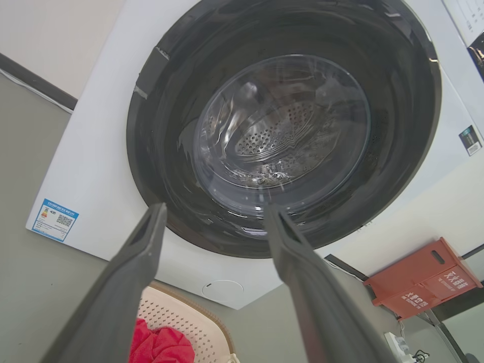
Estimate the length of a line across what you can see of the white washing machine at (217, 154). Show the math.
Physical size ≈ 76.1 cm
Opposite edges: (55, 154), (475, 154)
Size in pixels = 475 - 55 = 420 px
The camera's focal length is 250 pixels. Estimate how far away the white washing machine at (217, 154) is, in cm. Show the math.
Depth = focal length · physical size / size in pixels = 250 · 76.1 / 420 = 45.3 cm
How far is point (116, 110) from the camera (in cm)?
37.9
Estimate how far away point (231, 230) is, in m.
0.518
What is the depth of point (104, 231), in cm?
52.1
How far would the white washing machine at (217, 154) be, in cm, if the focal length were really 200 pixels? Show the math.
Depth = focal length · physical size / size in pixels = 200 · 76.1 / 420 = 36.2 cm
